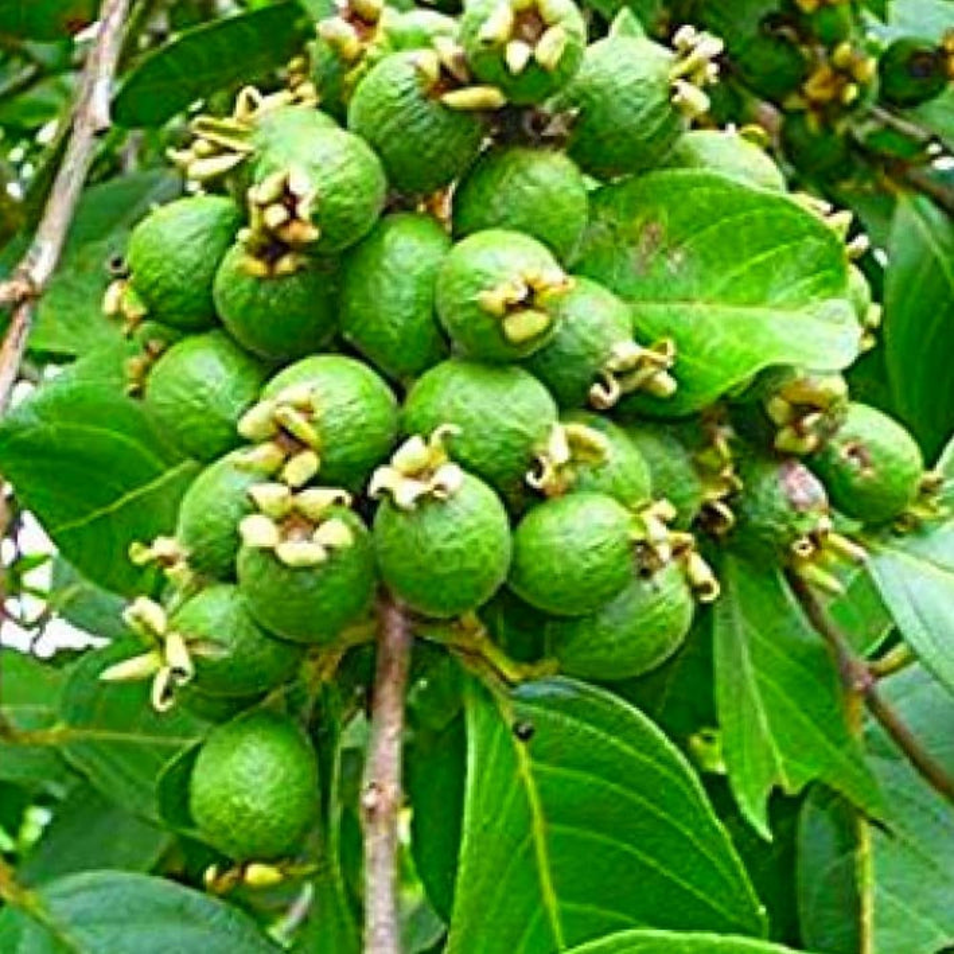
Q: How far off is the green leaf near (584,829) from whoever took this picture? Measure in millimetres. Return JSON.
A: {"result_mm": 828}
Q: Give an estimate of the distance between point (598,90) and the fruit stem near (486,651). Measure in millimetres. Return JSON.
A: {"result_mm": 129}
Q: the depth at the guava fruit near (439,532)? Measure in millimetres. Return JSON.
A: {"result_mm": 773}
